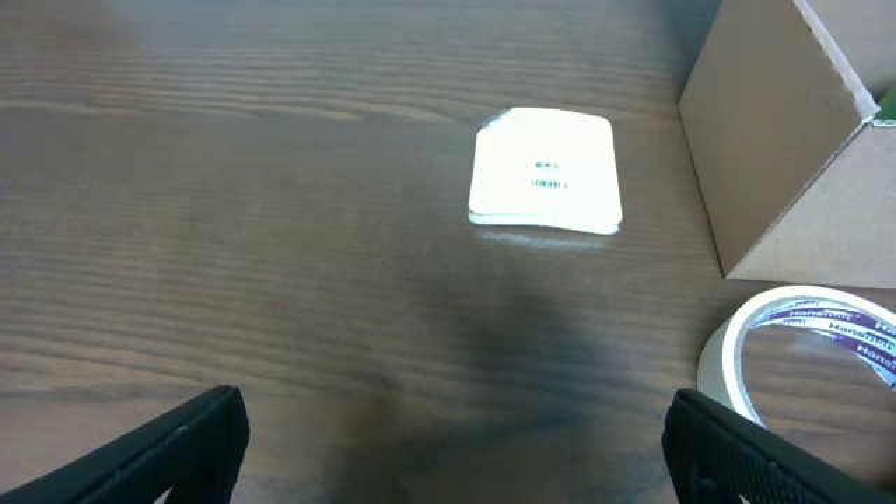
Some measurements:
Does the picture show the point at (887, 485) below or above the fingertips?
below
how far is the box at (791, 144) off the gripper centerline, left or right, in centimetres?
13.4 cm to the right
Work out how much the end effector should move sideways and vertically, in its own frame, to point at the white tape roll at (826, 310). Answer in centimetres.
16.0 cm to the right, 3.4 cm down
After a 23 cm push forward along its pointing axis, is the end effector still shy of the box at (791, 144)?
no
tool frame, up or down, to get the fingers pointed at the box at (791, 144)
up
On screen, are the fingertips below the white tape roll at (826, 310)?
yes
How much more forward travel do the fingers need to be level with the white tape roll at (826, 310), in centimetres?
9.1 cm
